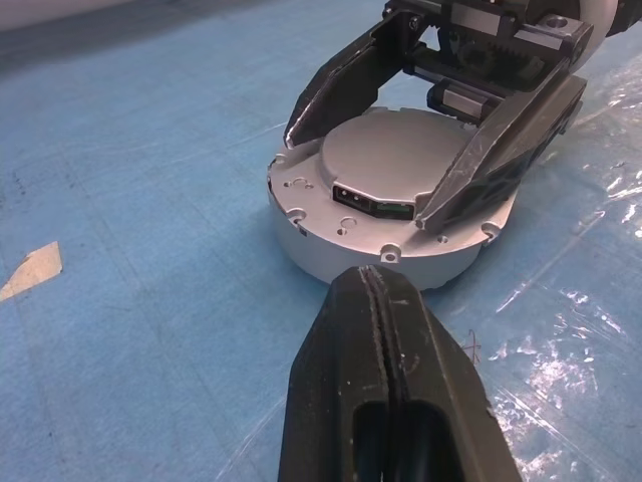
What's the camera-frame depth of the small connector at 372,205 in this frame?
0.131 m

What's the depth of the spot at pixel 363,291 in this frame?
0.080 m

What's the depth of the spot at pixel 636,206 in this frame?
0.182 m

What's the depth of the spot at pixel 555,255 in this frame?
0.165 m

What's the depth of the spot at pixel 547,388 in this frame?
0.126 m

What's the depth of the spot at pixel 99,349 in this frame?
0.147 m

